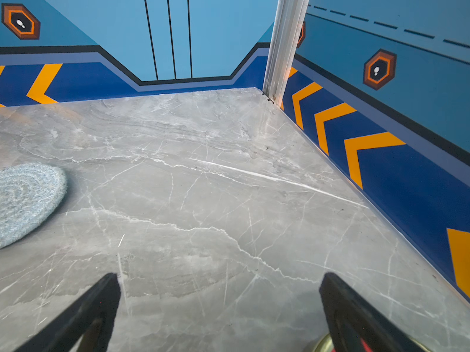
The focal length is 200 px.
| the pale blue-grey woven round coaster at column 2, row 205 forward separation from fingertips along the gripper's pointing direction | 100 millimetres |
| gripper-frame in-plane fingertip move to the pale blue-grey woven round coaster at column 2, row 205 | left 214 millimetres, down 30 millimetres |
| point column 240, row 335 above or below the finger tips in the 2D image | below |
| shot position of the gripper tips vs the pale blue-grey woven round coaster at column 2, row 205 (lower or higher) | lower |
